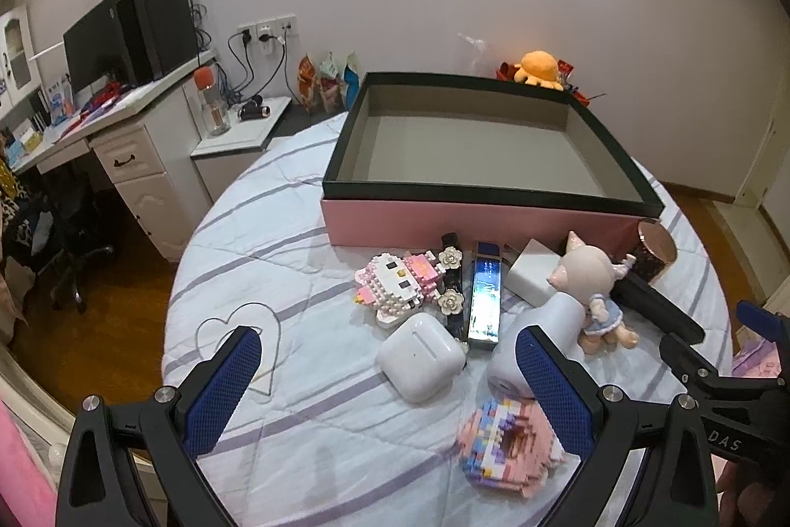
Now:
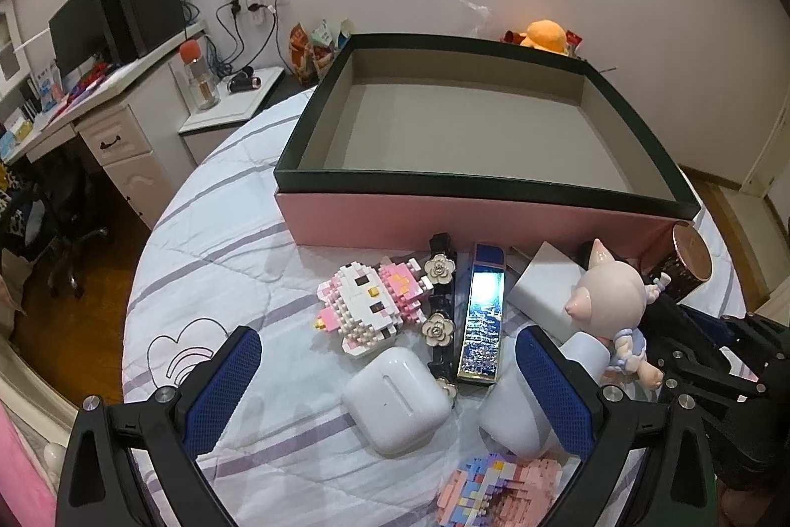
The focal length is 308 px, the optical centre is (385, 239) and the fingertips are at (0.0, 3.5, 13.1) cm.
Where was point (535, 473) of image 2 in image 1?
[537, 410]
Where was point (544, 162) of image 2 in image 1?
[533, 179]
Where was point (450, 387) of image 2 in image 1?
[463, 344]
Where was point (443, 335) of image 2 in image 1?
[455, 305]
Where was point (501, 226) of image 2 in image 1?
[498, 227]
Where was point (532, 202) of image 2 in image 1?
[523, 206]
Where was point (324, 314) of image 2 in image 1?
[362, 292]
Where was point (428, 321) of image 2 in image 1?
[443, 296]
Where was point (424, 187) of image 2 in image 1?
[438, 195]
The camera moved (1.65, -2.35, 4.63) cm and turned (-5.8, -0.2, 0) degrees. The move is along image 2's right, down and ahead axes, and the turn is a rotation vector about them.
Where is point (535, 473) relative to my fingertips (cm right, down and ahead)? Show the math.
Same point in image 1: (537, 410)
Lens distortion: too large to triangulate
Depth by eye ≈ 9.1 cm
Right of the camera ≈ 6.4 cm
Down from the camera ≈ 10.0 cm
Offset = (right, down, depth) − fingertips = (6.4, 10.0, 9.1) − (0.0, 3.5, 13.1) = (6.4, 6.5, -4.0) cm
Would the fingertips close on that exact spot? no
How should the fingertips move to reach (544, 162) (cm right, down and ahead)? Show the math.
Same point in image 1: (533, 179)
Lens distortion: too large to triangulate
Depth by eye ≈ 23.1 cm
Right of the camera ≈ 13.6 cm
Down from the camera ≈ -6.6 cm
Offset = (right, down, depth) − fingertips = (13.6, -6.6, 23.1) − (0.0, 3.5, 13.1) = (13.6, -10.1, 10.0) cm
Would the fingertips close on that exact spot? no
